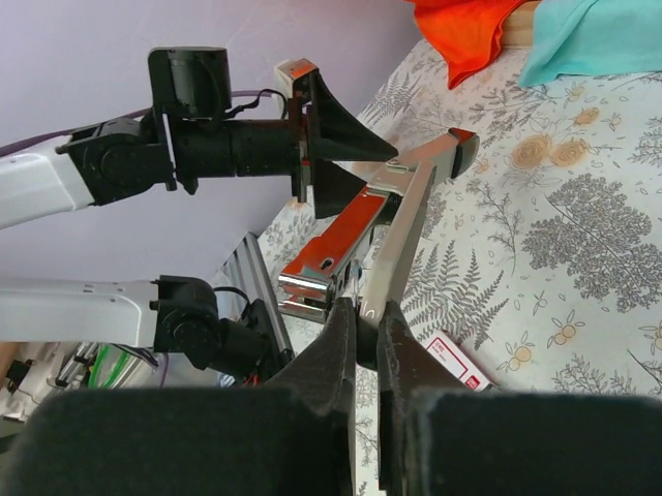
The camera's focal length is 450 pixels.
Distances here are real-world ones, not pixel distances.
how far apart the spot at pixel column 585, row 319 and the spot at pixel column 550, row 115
about 21.4 cm

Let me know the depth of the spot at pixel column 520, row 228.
about 37.2 cm

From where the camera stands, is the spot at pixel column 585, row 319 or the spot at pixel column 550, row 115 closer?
the spot at pixel column 585, row 319

